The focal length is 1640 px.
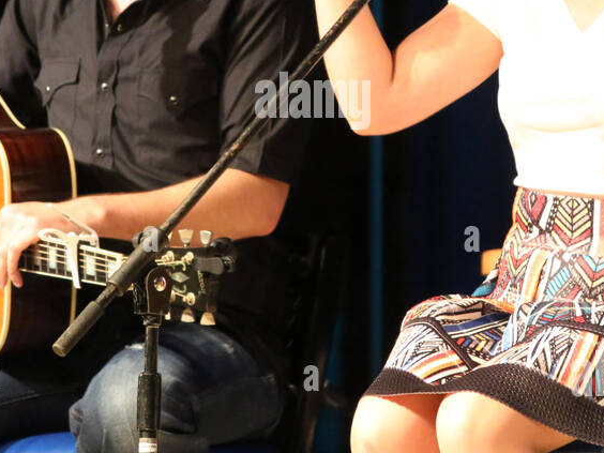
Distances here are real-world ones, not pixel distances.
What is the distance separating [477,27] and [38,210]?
81cm

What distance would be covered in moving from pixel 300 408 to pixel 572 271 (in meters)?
0.63

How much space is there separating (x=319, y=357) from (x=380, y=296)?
924 millimetres

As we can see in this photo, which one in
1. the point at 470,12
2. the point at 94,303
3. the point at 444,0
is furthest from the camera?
the point at 444,0

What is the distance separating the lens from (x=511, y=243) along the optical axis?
254cm

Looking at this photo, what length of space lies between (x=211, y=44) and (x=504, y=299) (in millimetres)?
816

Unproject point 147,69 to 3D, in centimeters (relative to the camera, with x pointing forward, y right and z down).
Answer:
(303, -29, -29)

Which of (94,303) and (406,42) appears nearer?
(94,303)

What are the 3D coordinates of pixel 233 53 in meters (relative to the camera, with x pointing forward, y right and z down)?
(3.00, -0.12, -0.32)

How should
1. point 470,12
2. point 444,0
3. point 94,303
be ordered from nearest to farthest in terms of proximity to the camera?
point 94,303 < point 470,12 < point 444,0

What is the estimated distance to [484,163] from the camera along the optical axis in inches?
148

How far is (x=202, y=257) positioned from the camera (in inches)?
88.6

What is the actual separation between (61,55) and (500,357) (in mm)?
1233

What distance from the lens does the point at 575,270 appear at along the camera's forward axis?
7.90 feet

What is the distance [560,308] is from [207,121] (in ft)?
3.02

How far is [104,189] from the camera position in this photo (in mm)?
3022

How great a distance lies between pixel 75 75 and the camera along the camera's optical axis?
314 centimetres

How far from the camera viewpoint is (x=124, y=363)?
2.71 meters

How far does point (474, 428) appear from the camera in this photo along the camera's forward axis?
7.34 ft

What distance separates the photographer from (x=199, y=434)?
268 centimetres

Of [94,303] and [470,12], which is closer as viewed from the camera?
[94,303]

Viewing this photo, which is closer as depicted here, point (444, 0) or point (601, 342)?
point (601, 342)

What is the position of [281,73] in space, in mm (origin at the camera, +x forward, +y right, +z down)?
(2954, -38, -276)
